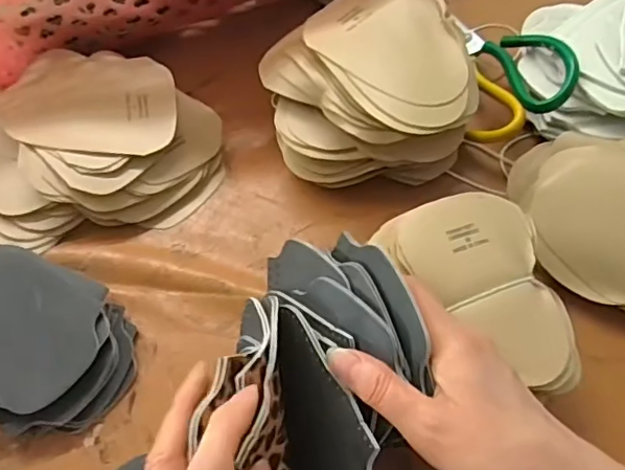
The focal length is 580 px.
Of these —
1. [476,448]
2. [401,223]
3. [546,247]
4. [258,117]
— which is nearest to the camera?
[476,448]

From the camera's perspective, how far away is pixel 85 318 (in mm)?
386

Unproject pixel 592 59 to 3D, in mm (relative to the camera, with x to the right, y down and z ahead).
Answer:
(228, -143, 491)

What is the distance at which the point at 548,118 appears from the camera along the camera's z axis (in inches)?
19.81

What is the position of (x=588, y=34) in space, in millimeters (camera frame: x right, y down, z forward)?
(231, -167, 503)

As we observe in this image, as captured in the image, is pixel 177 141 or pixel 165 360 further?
pixel 177 141

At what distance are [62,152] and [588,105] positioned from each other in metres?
0.420

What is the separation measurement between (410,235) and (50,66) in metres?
0.337

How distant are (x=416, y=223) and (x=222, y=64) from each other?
297 mm

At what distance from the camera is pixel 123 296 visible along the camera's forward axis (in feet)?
1.415

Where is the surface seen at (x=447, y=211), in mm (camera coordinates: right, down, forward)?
(90, -15, 393)

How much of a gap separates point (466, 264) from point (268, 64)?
23.2cm

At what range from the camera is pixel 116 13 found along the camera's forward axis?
489 millimetres

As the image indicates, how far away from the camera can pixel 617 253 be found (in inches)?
17.01

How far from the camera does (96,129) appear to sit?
45.9 centimetres

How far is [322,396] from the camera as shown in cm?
31.5

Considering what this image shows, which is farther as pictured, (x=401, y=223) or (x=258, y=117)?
(x=258, y=117)

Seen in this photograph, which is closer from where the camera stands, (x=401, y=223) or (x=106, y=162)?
(x=401, y=223)

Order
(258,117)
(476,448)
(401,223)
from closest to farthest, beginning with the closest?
(476,448)
(401,223)
(258,117)

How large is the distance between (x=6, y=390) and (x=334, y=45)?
1.089 ft

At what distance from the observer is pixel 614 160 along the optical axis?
1.481ft

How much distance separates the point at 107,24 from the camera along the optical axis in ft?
1.630
